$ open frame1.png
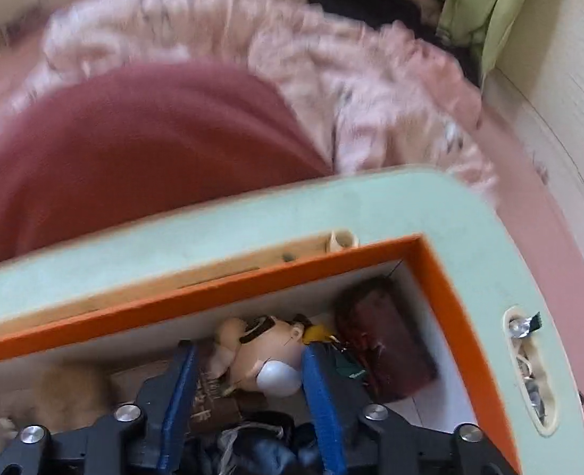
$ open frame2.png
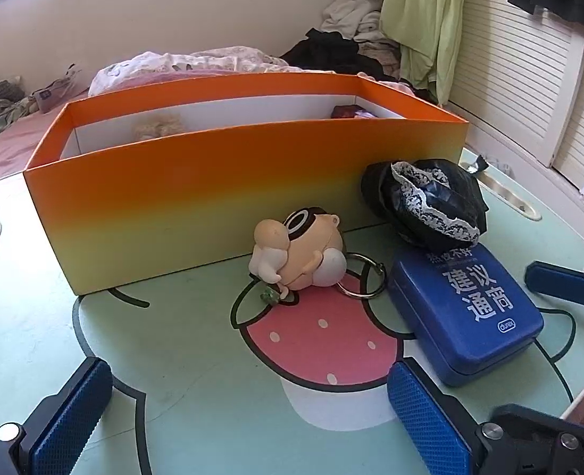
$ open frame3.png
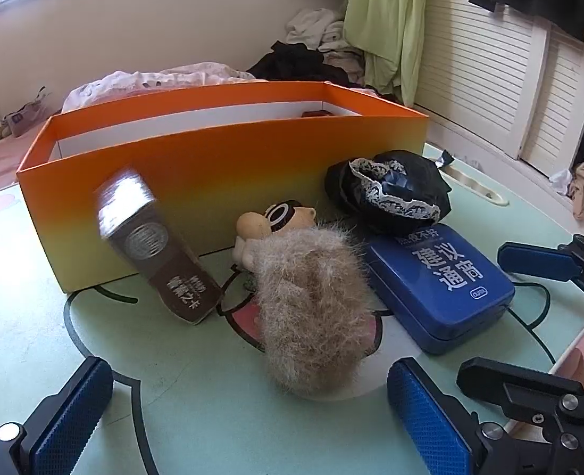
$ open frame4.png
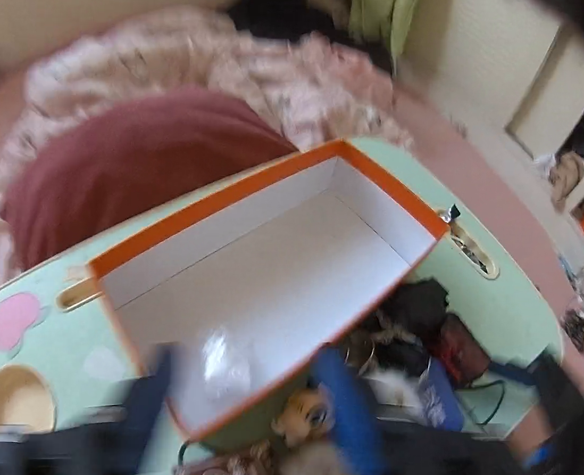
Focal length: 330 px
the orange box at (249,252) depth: 286 mm
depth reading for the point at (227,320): 244 mm
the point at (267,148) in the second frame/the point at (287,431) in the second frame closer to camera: the point at (287,431) in the second frame
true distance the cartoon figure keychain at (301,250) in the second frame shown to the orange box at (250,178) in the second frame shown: 32 mm
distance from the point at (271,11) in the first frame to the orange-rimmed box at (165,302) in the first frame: 587 mm
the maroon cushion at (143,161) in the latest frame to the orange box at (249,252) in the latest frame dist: 147 mm
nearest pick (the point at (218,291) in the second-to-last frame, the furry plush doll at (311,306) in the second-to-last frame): the furry plush doll at (311,306) in the second-to-last frame
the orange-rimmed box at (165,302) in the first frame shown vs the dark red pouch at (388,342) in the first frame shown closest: the orange-rimmed box
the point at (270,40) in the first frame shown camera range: 435 mm
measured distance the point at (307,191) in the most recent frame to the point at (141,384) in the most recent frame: 272 mm
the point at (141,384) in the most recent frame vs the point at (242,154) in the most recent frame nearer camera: the point at (141,384) in the most recent frame
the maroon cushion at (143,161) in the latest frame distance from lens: 307 mm
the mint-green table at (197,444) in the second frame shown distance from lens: 77 mm
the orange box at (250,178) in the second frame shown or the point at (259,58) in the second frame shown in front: the orange box at (250,178) in the second frame shown
